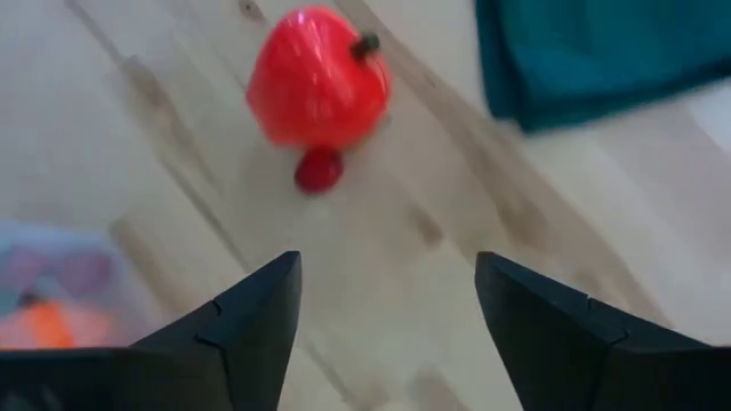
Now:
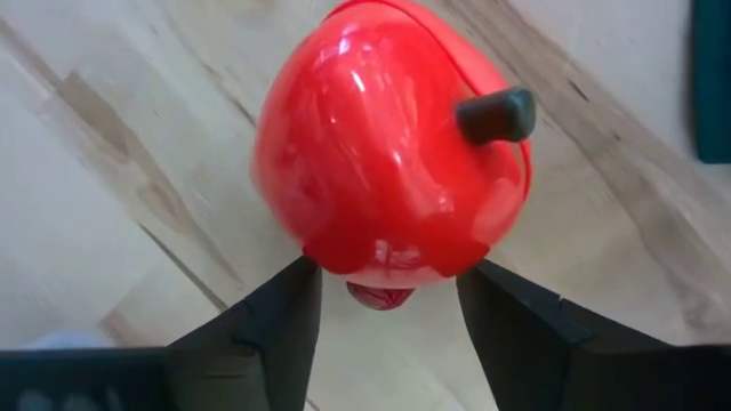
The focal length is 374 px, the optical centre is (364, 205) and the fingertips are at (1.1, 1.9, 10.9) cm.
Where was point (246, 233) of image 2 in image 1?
[232, 156]
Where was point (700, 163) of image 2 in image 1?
[494, 120]
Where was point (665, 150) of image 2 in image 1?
[475, 113]
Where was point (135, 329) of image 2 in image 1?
[144, 243]
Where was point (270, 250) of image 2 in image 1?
[247, 166]
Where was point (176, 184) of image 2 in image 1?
[189, 126]
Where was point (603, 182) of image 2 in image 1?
[445, 131]
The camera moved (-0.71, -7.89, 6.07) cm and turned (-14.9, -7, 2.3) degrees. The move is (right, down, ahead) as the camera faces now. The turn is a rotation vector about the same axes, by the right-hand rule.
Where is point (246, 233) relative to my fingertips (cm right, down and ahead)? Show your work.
Same point in image 1: (232, 156)
Lens distortion: small
Corrected for the turn = (232, 156) rotated by (14.9, 7, -2.3) degrees = (271, 60)
Parallax in y = 60 − 233 = -173 px
Pixels from centre = 60 − 205 = -145 px
Depth = (focal length × move down − pixels from centre × move ahead) ÷ parallax = (374 × (-7.89) − (-145) × 6.07) ÷ (-173) = (-2950.86 − (-880.15)) ÷ (-173) = -2070.71 ÷ (-173) = 12.0 cm
Right of the camera = (x − centre x) × depth ÷ focal length = (246 − 364) × 12.0 ÷ 374 = -3.8 cm
Down from the camera = (y − centre y) × depth ÷ focal length = (233 − 205) × 12.0 ÷ 374 = 0.9 cm
Offset = (right, down, depth) − fingertips = (-3.8, 0.9, 12.0) − (1.1, 1.9, 10.9) = (-4.9, -1.0, 1.1) cm
Between the fingers? maybe
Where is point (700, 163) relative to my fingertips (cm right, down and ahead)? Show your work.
Same point in image 1: (494, 120)
Lens distortion: small
Corrected for the turn = (494, 120) rotated by (14.9, 7, -2.3) degrees = (559, -7)
Parallax in y = -7 − 163 = -170 px
Pixels from centre = -7 − 205 = -212 px
Depth = (focal length × move down − pixels from centre × move ahead) ÷ parallax = (374 × (-7.89) − (-212) × 6.07) ÷ (-170) = (-2950.86 − (-1286.84)) ÷ (-170) = -1664.02 ÷ (-170) = 9.8 cm
Right of the camera = (x − centre x) × depth ÷ focal length = (700 − 364) × 9.8 ÷ 374 = 8.8 cm
Down from the camera = (y − centre y) × depth ÷ focal length = (163 − 205) × 9.8 ÷ 374 = -1.1 cm
Offset = (right, down, depth) − fingertips = (8.8, -1.1, 9.8) − (1.1, 1.9, 10.9) = (7.7, -3.0, -1.1) cm
Between the fingers? no
